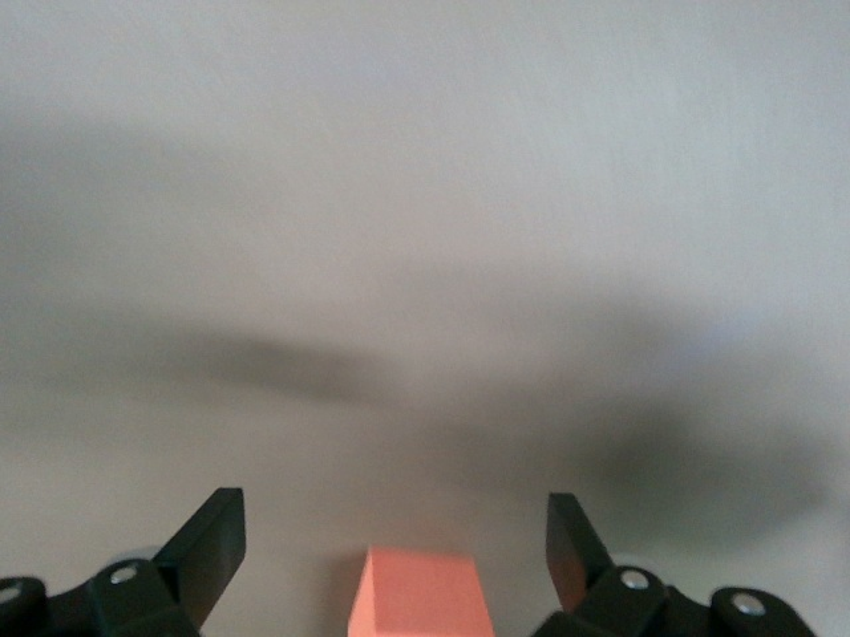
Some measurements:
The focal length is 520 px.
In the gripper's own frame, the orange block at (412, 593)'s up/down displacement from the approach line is 9 cm down.
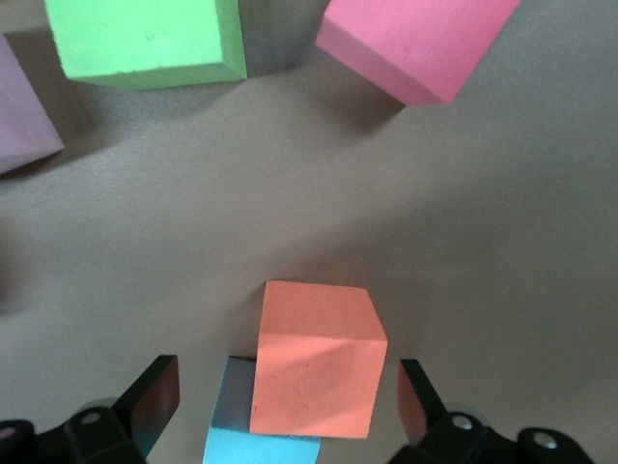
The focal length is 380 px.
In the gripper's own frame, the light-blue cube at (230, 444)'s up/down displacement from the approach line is 5 cm down.
